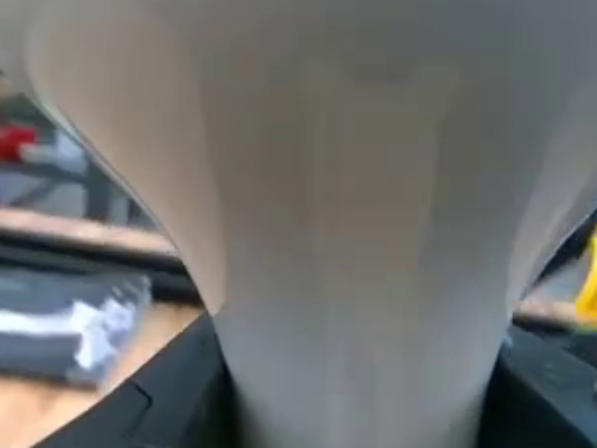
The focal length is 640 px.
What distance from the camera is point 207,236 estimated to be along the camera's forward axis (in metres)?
0.061

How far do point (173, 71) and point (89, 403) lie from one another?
15.41 inches

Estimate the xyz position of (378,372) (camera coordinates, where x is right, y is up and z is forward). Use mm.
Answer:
(8, -15, 65)

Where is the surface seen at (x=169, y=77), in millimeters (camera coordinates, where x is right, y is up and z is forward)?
(-10, 12, 51)

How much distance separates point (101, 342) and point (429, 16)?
450 mm

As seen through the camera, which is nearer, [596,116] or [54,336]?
[596,116]

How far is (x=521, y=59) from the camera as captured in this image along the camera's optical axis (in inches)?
1.88

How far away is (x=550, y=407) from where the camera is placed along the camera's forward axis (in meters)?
0.068

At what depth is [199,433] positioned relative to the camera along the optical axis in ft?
0.218

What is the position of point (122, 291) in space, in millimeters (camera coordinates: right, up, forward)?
(-146, -56, 528)

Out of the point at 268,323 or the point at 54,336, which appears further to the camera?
the point at 54,336

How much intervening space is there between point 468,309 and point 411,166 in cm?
1.9

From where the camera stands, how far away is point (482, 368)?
0.231ft

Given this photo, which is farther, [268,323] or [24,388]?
[24,388]

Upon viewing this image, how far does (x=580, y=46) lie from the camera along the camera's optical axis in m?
0.048

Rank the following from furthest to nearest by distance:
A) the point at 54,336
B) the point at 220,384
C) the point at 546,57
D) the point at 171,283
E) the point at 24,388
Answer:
1. the point at 171,283
2. the point at 54,336
3. the point at 24,388
4. the point at 220,384
5. the point at 546,57

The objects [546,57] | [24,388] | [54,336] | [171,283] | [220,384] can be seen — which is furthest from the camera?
[171,283]

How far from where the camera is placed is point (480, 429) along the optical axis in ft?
0.276

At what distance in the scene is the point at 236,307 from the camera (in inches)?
2.57

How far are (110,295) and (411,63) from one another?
508mm

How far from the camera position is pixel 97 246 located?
605mm

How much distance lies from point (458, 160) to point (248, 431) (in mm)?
42
